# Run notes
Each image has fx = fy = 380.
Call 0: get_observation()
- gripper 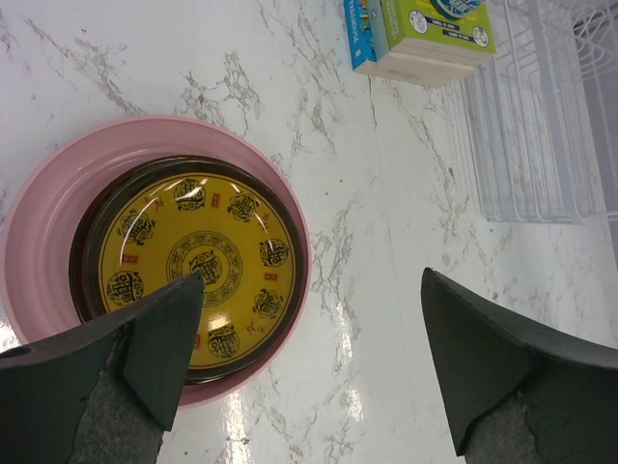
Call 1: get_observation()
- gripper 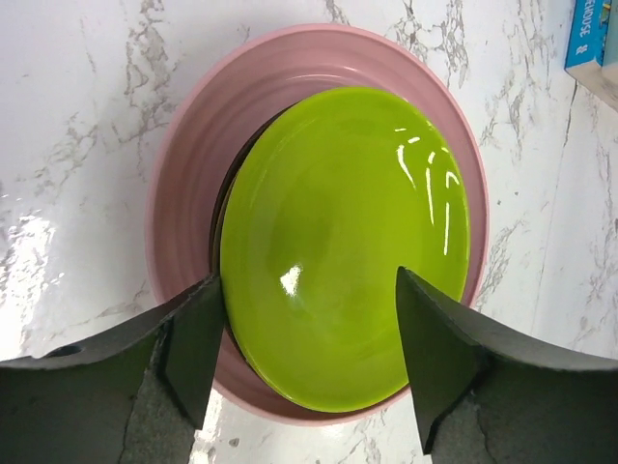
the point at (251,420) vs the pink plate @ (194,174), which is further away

Farther: the point at (251,420)

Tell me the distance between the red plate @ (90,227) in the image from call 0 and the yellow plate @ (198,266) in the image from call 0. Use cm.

About 7.3 cm, straight-line.

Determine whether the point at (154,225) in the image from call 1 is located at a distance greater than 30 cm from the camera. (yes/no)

No.

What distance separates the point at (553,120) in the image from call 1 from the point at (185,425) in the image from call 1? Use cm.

That's roughly 35.1 cm.

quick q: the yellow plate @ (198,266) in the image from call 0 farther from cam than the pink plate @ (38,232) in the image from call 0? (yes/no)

Yes.

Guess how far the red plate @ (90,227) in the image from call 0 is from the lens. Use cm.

I'd say 23.0 cm.

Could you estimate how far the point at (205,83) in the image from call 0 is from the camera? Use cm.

Somewhere near 31.0 cm.

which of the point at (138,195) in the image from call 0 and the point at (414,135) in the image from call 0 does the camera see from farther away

Probably the point at (414,135) in the image from call 0.

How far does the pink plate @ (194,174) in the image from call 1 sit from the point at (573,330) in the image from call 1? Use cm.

Roughly 36.1 cm.

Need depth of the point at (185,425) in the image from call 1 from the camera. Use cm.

The depth is 10.2 cm.

